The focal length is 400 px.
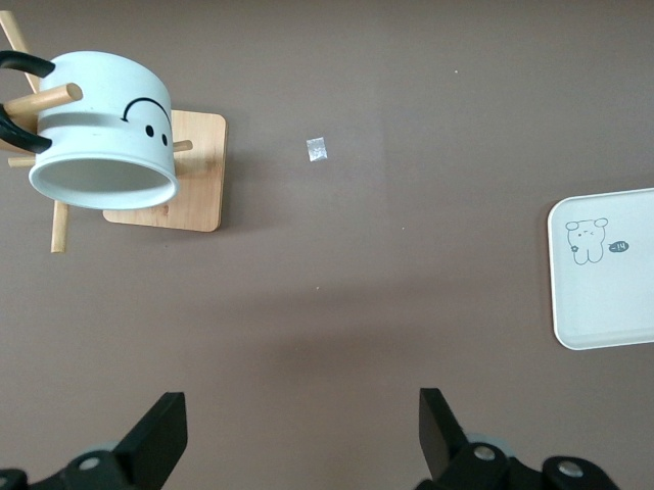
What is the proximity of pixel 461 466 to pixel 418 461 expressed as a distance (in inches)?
22.22

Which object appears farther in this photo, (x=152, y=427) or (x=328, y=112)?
(x=328, y=112)

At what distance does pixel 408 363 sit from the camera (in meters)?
0.575

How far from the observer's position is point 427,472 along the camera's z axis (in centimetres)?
58.9

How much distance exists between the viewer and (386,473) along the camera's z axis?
23.23 inches

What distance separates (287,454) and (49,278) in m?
0.432

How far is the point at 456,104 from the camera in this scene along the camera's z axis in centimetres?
54.2

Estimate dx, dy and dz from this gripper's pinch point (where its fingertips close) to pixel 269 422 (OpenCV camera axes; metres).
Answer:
(-0.080, 0.193, 0.419)

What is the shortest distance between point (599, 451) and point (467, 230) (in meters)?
0.392

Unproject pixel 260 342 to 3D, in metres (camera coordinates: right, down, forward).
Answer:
(-0.101, 0.135, 0.572)

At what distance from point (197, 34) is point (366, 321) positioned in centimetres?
45.9

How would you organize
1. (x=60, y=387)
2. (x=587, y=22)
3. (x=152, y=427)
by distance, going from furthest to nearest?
(x=60, y=387) > (x=587, y=22) > (x=152, y=427)

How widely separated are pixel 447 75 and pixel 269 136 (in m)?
0.257

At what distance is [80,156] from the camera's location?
10.21 inches

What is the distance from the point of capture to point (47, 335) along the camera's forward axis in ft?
1.874

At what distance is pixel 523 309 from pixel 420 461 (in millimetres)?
273

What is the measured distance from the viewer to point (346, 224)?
0.557 m

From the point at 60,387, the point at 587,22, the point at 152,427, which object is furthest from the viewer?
the point at 60,387

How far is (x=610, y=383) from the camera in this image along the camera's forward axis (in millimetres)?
578

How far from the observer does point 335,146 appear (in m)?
0.547

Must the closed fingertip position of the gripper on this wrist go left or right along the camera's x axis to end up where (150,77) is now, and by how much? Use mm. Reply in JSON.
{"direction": "left", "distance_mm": 122}

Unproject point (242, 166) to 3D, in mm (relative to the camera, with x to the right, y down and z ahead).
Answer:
(-121, -115, 549)

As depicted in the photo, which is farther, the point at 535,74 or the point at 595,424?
the point at 595,424

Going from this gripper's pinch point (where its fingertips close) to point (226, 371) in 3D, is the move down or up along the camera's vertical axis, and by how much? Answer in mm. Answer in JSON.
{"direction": "down", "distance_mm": 115}

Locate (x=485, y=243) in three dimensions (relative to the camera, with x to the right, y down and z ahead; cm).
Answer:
(22.0, -0.8, 55.9)

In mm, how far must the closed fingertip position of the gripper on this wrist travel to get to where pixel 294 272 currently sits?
402

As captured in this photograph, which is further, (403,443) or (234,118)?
(403,443)
